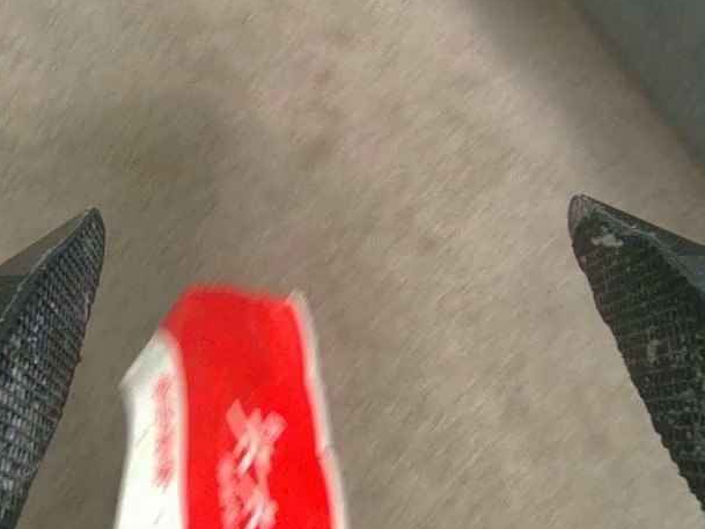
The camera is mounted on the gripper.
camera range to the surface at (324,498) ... 0.27 m
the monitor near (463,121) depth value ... monitor not visible
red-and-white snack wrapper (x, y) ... (242,464)
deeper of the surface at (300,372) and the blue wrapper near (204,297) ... no blue wrapper in this image
